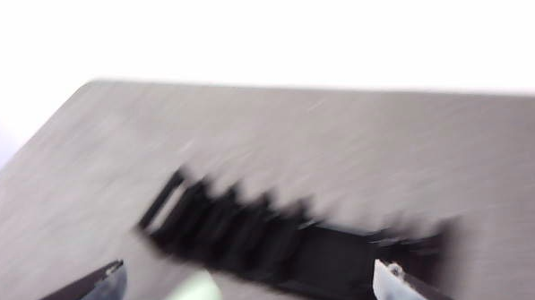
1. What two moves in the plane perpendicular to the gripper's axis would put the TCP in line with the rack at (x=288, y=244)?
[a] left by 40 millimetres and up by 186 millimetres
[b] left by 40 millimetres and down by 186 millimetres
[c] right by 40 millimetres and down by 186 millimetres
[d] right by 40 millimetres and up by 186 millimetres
[c]
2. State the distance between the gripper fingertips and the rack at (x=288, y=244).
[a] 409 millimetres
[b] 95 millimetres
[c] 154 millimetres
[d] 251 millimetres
[a]
